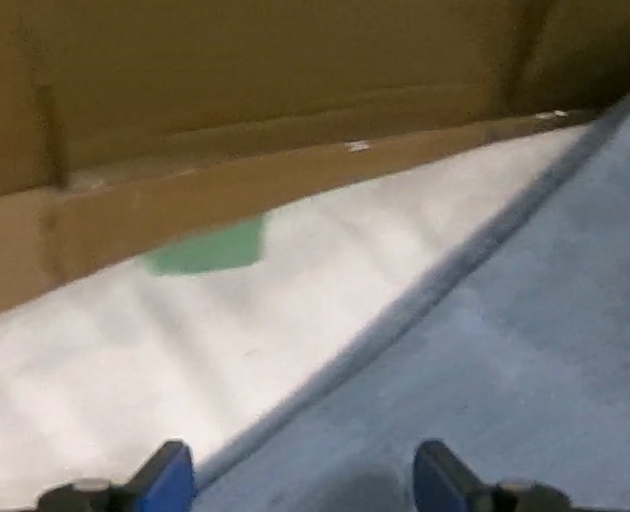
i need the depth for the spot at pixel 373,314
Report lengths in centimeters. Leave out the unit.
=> 19.1
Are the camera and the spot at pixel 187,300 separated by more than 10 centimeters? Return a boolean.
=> true
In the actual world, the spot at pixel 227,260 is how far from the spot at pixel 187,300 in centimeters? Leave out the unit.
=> 1.9
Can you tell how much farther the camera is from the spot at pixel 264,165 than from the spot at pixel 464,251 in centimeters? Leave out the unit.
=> 4.5
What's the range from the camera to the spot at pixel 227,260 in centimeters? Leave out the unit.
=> 19.9
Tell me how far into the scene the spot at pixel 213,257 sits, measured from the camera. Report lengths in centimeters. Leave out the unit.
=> 20.0
